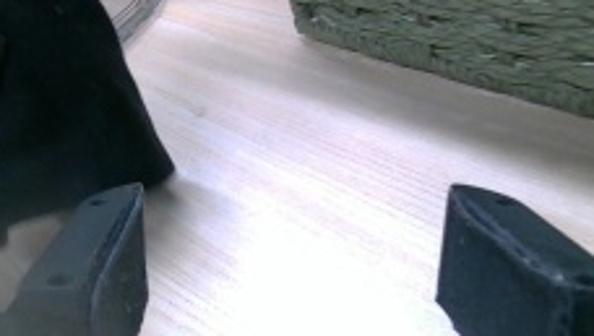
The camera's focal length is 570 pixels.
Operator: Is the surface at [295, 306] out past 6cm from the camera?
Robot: Yes
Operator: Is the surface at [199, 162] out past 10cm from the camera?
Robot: Yes
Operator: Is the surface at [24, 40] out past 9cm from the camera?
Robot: Yes
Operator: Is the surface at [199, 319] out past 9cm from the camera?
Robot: Yes
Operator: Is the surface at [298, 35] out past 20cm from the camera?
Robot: Yes
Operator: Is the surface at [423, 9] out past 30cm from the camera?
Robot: No
